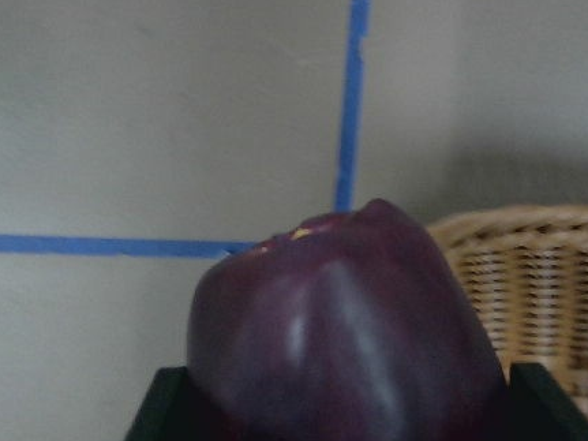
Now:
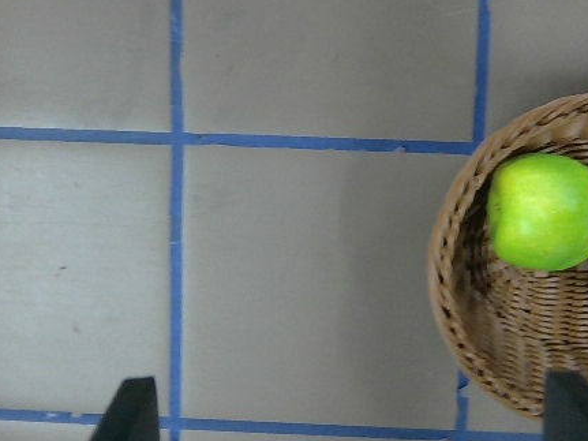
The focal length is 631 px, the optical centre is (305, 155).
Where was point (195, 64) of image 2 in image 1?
out of view
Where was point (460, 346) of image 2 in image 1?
out of view
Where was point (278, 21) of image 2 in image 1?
[36, 62]
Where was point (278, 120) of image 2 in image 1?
[41, 213]
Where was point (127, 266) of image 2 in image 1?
out of view
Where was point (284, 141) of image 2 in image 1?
[50, 244]
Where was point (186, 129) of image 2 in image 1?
out of view
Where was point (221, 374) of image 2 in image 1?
out of view
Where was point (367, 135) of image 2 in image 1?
[179, 236]
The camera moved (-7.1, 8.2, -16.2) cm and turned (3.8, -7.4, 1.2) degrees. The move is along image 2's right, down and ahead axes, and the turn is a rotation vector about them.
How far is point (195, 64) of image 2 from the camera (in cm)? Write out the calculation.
Match in image 1: out of view, so can't triangulate
Depth by eye ≈ 49.7 cm
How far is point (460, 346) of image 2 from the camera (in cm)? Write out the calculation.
Match in image 1: out of view, so can't triangulate
Depth by eye ≈ 45.1 cm
